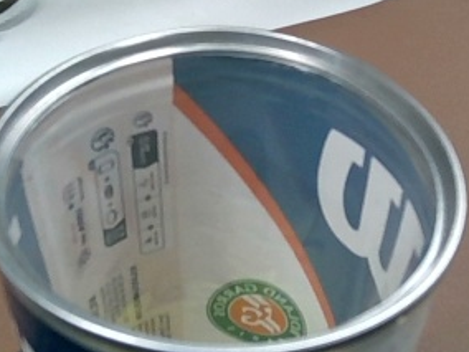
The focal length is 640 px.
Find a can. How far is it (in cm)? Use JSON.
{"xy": [220, 212], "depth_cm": 15.6}
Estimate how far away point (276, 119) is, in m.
0.14
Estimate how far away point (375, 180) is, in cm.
13.4
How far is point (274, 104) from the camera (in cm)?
14.3
